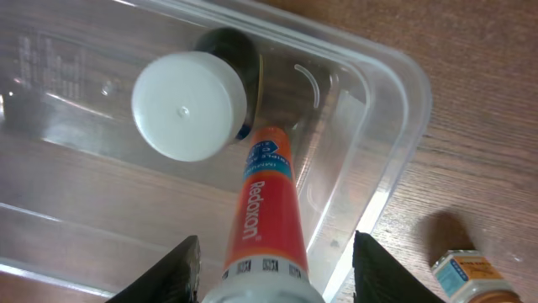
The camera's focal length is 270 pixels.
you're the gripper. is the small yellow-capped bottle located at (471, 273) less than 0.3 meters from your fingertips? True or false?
True.
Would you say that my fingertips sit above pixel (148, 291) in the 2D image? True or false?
True.
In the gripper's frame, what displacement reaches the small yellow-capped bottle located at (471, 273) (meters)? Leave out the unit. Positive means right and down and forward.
[0.149, 0.092, 0.071]
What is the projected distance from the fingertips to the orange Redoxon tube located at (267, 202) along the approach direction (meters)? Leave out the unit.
0.010
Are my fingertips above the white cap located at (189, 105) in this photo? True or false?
False.
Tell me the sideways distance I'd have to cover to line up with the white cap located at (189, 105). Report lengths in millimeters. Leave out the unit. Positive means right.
-20
